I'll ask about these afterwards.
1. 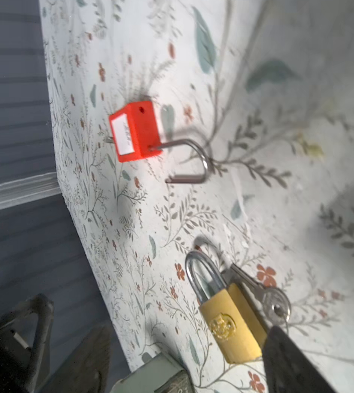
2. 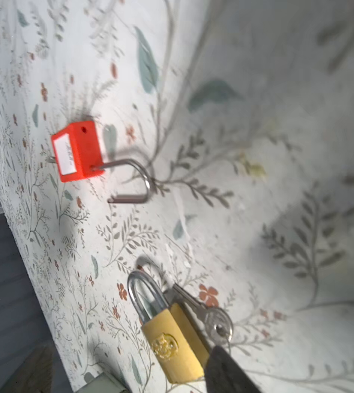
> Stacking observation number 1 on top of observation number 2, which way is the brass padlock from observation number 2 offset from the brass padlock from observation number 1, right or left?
left
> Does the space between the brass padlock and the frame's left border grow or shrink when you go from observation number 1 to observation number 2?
shrink
